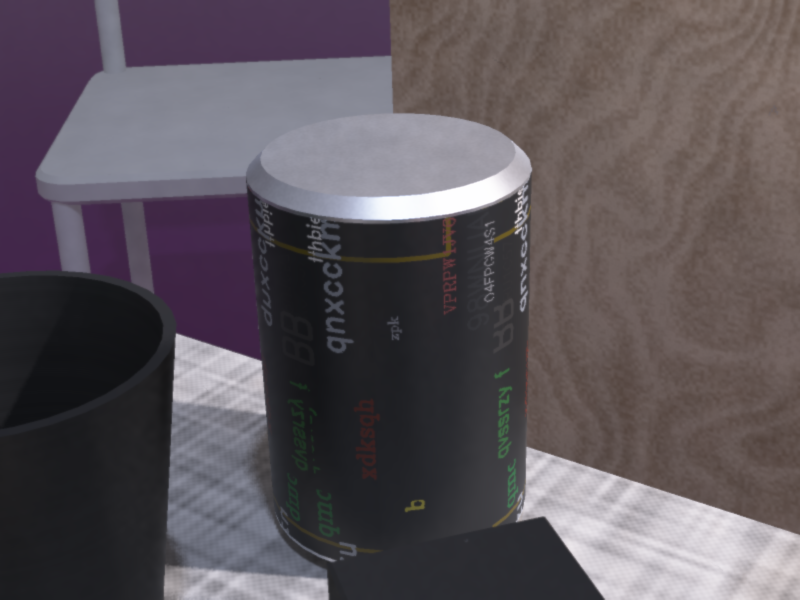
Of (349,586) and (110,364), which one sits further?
(110,364)

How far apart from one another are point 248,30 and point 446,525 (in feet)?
11.548

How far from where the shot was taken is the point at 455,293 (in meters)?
0.306

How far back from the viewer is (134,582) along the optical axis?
0.293 m

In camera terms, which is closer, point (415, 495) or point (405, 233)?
point (405, 233)

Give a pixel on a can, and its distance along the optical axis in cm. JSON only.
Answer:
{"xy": [392, 328], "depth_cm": 30.6}

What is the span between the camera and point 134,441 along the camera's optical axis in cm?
27.3

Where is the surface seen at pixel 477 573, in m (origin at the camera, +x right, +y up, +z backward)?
(0.014, -0.050, -0.232)

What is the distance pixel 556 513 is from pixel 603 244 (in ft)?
0.688

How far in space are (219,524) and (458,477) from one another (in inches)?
3.14

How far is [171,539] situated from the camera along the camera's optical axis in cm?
36.0

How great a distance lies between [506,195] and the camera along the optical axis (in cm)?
30.6

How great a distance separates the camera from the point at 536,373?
0.601 meters

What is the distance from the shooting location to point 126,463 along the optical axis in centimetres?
27.4

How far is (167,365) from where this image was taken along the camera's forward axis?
280 mm

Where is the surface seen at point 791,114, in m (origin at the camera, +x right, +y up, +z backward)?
(0.150, 0.071, -0.482)

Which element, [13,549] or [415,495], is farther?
[415,495]

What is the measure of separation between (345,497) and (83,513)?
0.267 ft
